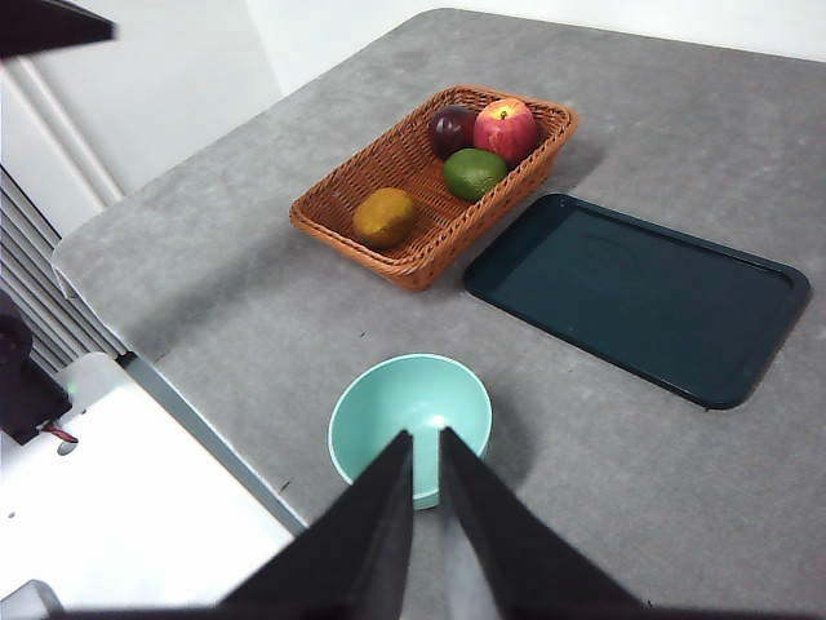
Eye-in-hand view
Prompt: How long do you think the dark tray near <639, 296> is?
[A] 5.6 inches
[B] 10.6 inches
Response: B

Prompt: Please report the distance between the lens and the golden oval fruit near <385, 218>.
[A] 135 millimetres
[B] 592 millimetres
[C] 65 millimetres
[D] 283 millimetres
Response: B

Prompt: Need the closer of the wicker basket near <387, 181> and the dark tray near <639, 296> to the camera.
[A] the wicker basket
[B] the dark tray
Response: B

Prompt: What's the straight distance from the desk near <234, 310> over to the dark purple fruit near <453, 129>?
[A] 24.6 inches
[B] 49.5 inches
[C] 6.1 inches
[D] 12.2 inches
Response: D

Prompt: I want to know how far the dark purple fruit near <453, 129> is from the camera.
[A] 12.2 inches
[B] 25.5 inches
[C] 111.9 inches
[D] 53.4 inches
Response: B

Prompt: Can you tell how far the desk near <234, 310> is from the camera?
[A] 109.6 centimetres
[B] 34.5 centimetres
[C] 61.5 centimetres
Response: C

